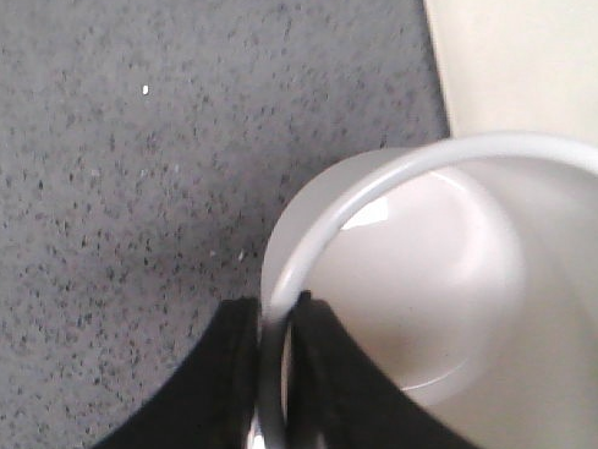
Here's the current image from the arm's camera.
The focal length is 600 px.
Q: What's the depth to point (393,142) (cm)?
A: About 30.7 centimeters.
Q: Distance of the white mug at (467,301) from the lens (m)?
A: About 0.194 meters.
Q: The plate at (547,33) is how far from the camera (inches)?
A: About 12.4 inches.
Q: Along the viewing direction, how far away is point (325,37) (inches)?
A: About 12.3 inches.
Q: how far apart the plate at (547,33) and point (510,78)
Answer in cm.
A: About 3.1 centimeters.
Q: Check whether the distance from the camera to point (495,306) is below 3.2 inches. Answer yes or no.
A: No.
